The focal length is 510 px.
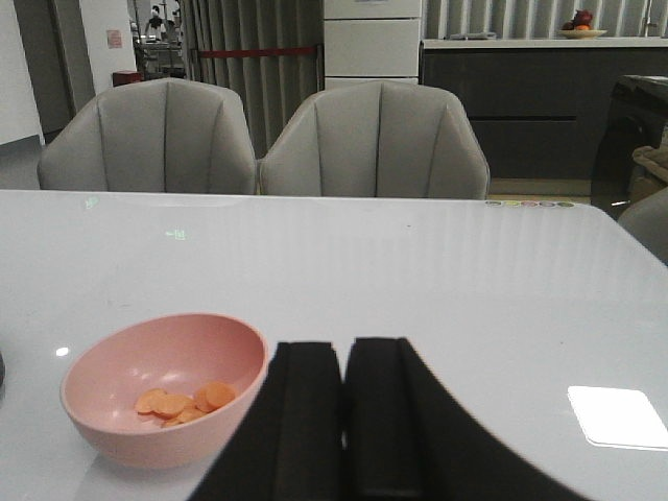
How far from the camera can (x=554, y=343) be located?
0.474m

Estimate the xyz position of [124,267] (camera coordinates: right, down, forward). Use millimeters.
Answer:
(-257, 37, 643)

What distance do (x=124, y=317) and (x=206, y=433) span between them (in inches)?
10.32

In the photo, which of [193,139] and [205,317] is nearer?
[205,317]

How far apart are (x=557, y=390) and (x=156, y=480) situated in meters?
0.306

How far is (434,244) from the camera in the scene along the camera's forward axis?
69.4 cm

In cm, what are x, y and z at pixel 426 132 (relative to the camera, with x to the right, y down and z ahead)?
(20.5, -23.0, 111.4)

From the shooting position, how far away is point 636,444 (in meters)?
0.360

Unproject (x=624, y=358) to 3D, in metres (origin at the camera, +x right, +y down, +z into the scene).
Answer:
(0.256, 0.105, 0.453)

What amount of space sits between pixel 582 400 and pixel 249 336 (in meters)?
0.264

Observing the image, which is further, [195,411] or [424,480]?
[195,411]

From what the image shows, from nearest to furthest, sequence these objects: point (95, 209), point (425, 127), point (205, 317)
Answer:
point (205, 317) → point (95, 209) → point (425, 127)

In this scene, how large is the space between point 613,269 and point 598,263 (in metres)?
0.020

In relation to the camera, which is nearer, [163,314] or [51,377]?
[51,377]

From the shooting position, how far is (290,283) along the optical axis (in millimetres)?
595

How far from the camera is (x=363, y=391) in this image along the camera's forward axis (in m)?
0.100

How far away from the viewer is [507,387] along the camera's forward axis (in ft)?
1.370

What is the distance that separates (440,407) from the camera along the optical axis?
0.088 metres

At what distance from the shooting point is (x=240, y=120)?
1.164m

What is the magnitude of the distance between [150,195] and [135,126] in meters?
0.375

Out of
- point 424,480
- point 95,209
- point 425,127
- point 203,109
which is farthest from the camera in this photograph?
point 203,109

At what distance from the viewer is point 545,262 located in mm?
638

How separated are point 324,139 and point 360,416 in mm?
1099
